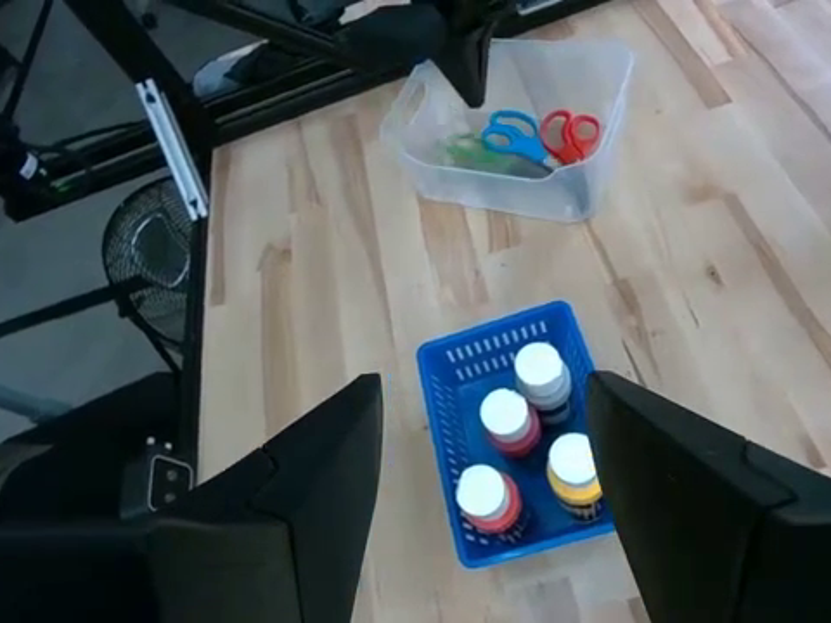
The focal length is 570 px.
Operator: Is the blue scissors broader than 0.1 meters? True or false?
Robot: False
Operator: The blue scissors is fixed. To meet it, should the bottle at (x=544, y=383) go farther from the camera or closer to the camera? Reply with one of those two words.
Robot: farther
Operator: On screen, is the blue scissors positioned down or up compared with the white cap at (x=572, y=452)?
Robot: up
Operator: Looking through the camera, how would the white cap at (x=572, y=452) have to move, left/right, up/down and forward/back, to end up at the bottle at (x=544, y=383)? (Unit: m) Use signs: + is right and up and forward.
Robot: (-0.010, 0.033, 0.025)
